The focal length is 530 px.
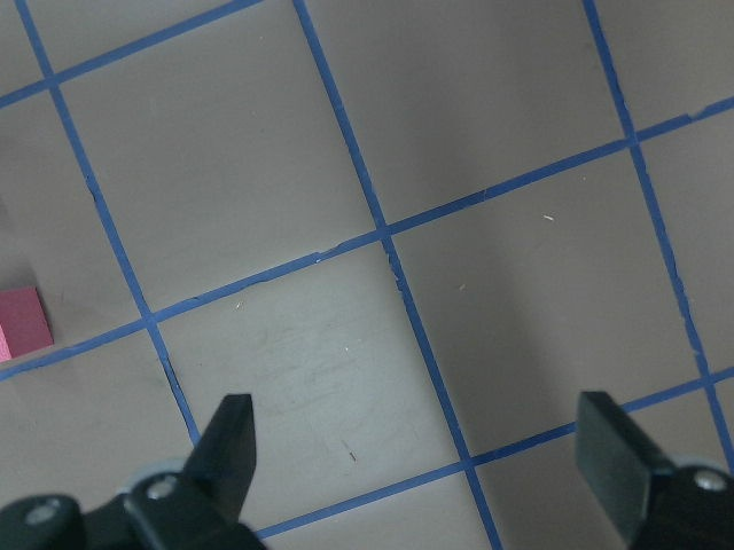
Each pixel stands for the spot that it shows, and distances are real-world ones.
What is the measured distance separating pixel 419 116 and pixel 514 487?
356 mm

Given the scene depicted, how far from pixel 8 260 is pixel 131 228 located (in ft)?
0.401

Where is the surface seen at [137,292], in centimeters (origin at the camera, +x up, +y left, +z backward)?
(-1.5, 22.0, -50.1)

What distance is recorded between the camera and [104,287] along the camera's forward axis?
502 millimetres

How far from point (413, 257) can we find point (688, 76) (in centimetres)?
30.3

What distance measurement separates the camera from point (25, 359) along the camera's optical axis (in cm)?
50.5

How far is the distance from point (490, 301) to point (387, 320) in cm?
9.7

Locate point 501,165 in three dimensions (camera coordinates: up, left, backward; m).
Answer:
(0.103, -0.121, -0.490)

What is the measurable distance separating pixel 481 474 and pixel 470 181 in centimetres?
27.3

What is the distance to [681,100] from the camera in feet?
1.603

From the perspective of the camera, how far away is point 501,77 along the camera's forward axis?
19.31 inches

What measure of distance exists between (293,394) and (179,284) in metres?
0.149

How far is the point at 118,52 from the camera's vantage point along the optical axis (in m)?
0.494

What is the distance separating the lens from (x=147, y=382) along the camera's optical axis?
0.503 metres

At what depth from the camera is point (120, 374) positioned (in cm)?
50.3

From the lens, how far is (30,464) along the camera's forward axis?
1.667ft

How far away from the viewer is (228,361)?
1.642 feet

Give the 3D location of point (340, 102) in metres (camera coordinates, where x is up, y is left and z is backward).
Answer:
(0.162, 0.028, -0.492)
